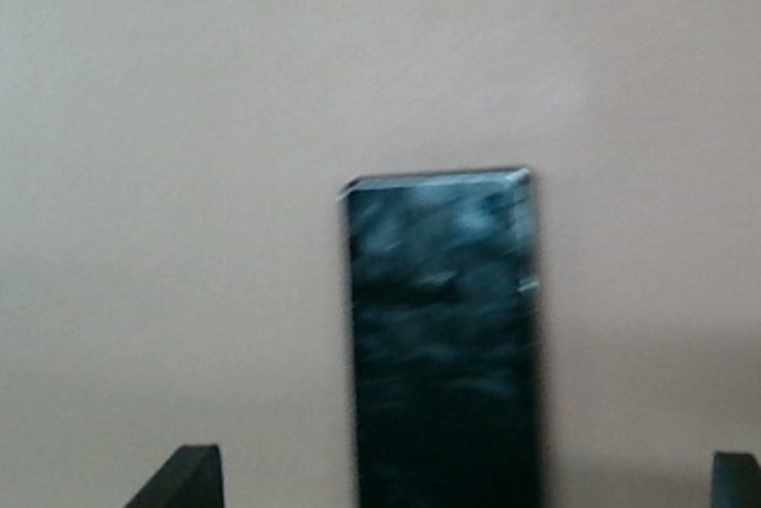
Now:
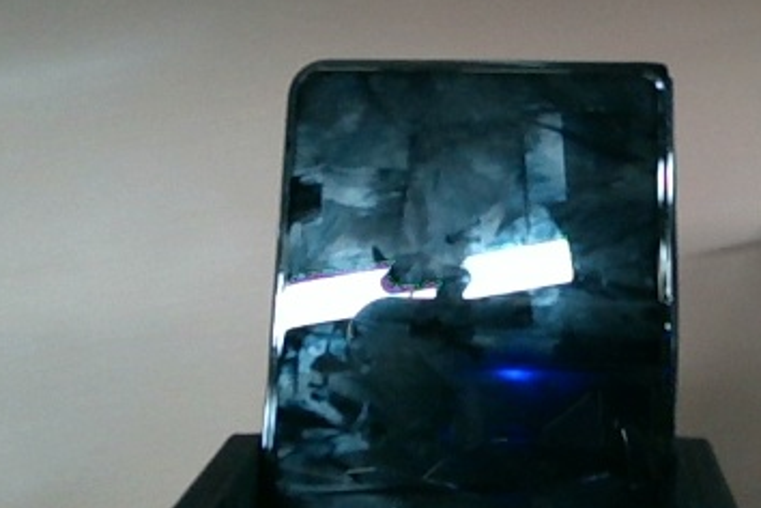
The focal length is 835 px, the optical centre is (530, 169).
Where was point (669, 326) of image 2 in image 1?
moved
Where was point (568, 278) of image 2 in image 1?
out of view
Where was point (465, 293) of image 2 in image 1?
out of view
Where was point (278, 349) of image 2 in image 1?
moved
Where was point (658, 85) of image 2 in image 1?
moved
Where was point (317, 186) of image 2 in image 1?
moved
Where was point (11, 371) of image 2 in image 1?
out of view
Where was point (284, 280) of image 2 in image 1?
moved
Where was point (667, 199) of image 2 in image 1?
moved
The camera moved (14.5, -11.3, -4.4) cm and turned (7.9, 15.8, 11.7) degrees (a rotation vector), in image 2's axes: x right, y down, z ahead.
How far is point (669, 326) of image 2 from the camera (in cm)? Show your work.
Same point in image 1: it moved, so can't triangulate
Depth ~ 15.1 cm
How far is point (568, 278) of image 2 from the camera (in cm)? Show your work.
Same point in image 1: out of view, so can't triangulate
Depth ~ 15.3 cm
